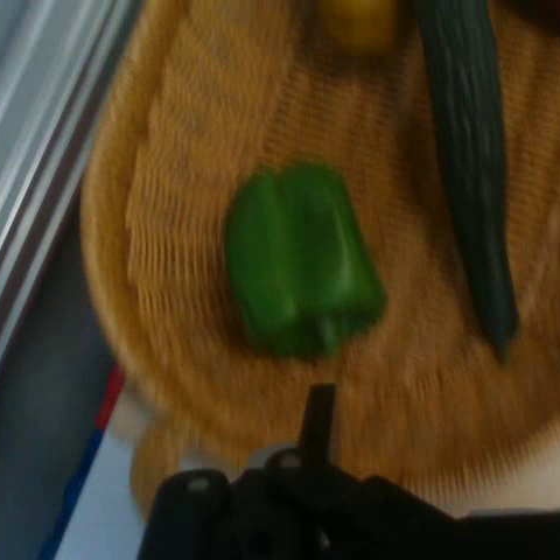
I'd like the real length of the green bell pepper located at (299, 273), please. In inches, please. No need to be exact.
4 inches
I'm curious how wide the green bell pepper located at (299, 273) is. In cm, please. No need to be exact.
6 centimeters
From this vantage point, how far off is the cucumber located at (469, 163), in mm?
327 millimeters
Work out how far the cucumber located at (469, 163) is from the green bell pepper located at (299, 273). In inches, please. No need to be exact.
4 inches
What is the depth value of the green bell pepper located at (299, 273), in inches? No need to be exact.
13 inches
